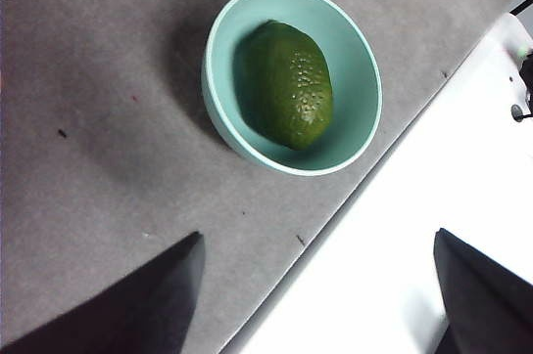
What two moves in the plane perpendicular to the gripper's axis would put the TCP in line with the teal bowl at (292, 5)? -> Go 20 mm left and 49 mm up.
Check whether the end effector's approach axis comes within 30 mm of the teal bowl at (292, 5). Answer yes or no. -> no
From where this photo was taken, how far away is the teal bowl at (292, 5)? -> Maybe 292 mm.
